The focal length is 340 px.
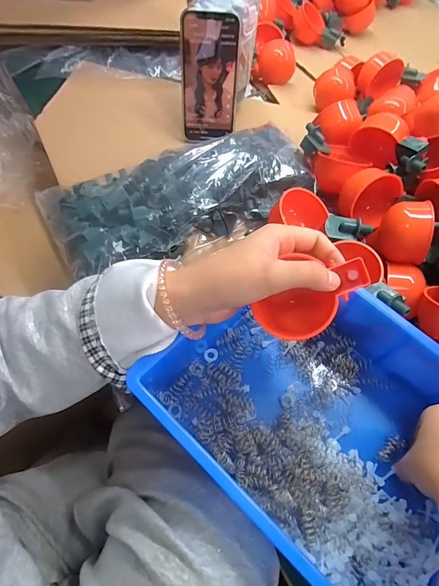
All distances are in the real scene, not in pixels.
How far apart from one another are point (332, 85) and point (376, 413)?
49.0 cm

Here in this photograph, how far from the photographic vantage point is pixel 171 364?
0.335m

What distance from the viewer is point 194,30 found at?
43.3 cm

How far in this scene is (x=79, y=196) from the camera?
39.5 cm

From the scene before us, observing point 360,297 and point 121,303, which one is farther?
point 360,297

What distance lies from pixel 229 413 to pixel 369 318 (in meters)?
0.158

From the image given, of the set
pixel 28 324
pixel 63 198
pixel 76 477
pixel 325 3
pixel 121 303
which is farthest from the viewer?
pixel 325 3

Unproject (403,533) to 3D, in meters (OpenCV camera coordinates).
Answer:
(0.154, 0.203, 0.279)

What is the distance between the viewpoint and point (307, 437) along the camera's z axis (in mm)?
309

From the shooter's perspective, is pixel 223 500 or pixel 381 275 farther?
pixel 381 275

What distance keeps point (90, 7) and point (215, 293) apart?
26.15 inches

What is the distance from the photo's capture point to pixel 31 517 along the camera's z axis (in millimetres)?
399

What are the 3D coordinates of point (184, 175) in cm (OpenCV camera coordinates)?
(-3.9, -12.9, 38.9)

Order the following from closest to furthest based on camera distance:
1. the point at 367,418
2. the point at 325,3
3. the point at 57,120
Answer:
1. the point at 367,418
2. the point at 57,120
3. the point at 325,3

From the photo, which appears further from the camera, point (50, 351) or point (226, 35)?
point (226, 35)

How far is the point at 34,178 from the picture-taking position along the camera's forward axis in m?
0.544

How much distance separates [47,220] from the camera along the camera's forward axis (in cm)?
41.4

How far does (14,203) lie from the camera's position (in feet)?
1.722

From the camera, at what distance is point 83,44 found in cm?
60.4

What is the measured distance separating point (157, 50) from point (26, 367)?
0.590 m

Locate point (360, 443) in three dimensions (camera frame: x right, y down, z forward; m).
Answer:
(0.134, 0.144, 0.319)

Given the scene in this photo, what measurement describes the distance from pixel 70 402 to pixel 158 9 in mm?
659

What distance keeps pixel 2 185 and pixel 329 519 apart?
61.5 centimetres
